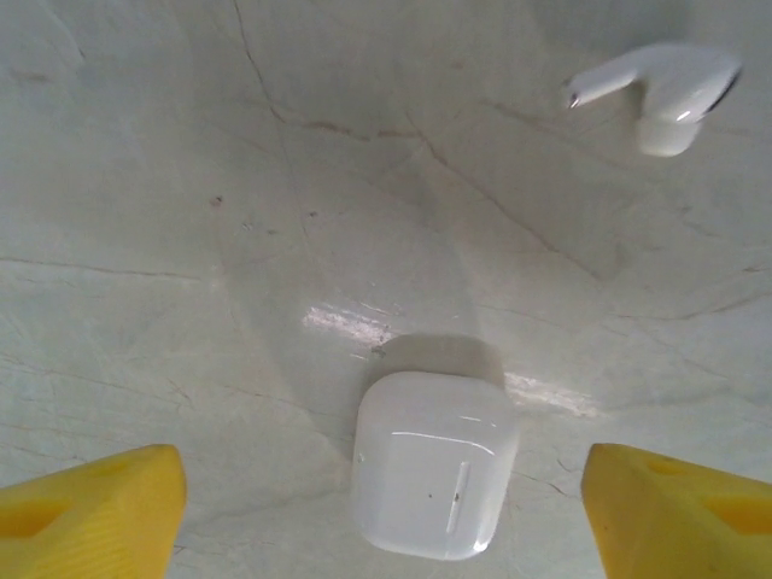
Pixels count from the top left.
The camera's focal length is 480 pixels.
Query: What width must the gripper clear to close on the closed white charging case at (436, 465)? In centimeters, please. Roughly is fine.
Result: 4 centimeters
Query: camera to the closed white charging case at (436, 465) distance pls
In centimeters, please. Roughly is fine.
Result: 13 centimeters
